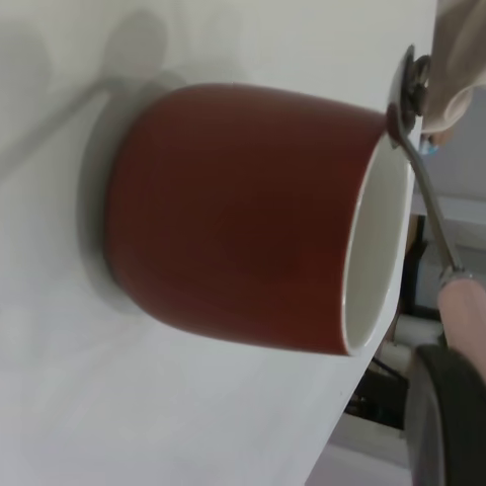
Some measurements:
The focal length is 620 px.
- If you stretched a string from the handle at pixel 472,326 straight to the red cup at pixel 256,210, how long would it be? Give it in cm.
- around 8.2 centimeters
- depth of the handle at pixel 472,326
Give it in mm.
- around 118 millimeters
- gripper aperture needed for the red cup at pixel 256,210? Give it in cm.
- around 11.5 centimeters
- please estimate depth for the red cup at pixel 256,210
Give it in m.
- around 0.185 meters
